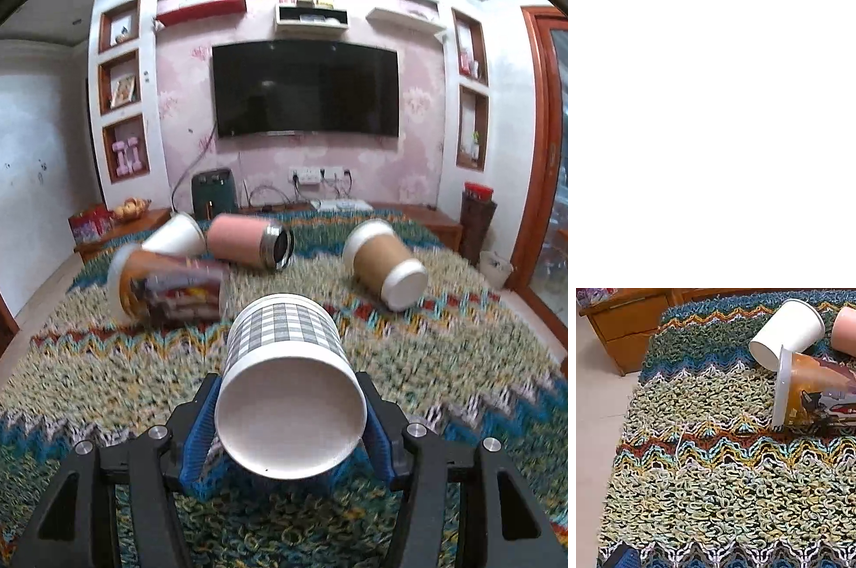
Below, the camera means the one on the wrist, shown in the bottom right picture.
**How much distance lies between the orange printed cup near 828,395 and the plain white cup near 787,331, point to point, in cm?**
about 12.2 centimeters

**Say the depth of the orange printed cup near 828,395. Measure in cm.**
about 25.3 centimeters

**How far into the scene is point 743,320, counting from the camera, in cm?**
about 45.3 centimeters

